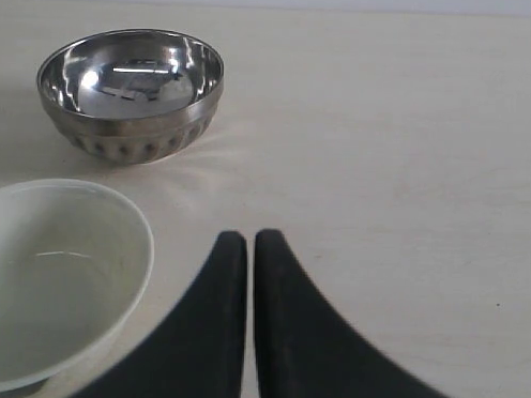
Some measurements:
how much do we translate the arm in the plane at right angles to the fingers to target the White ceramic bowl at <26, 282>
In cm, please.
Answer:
Left 13.0 centimeters, then down 12.0 centimeters.
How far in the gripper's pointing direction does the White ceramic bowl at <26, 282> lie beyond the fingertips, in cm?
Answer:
15.8 centimeters.
